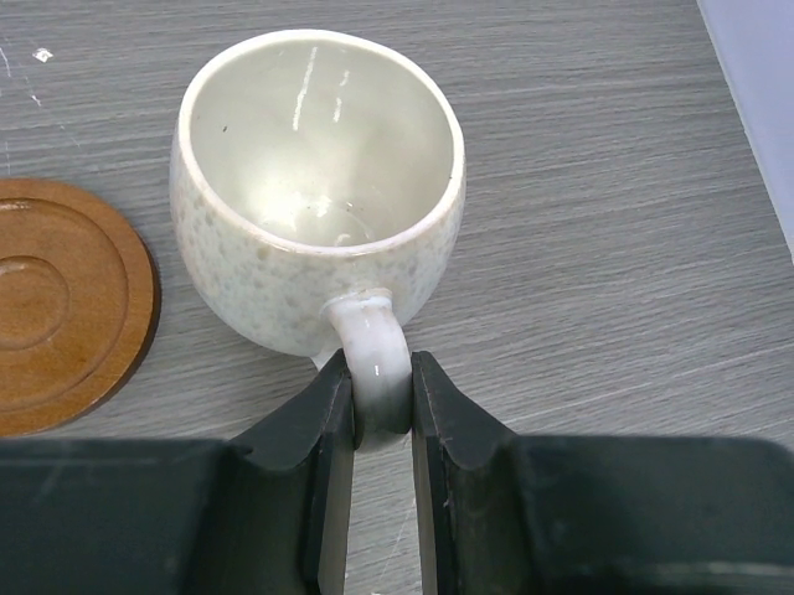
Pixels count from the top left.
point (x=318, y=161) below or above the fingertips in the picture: above
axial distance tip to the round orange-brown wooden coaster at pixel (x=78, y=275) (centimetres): 5.9
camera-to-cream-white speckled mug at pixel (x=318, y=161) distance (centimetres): 17.7
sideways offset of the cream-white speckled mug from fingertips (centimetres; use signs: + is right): -2.4
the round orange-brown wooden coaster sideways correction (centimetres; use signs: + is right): -13.1
